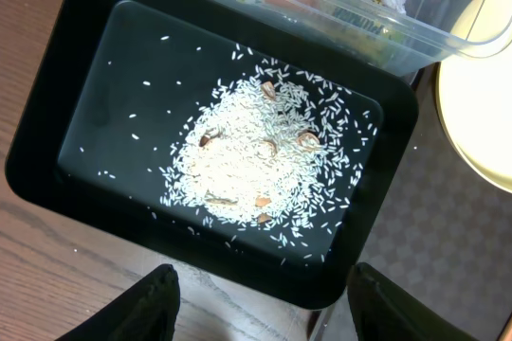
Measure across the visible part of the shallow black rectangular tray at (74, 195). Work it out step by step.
True size: about 27.6 cm
Edge pixels: (40, 70), (380, 204)
Apparent size = sqrt((380 - 40)^2 + (204 - 70)^2) = 365 px
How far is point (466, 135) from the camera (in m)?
0.261
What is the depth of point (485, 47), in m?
0.159
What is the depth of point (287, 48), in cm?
24.4
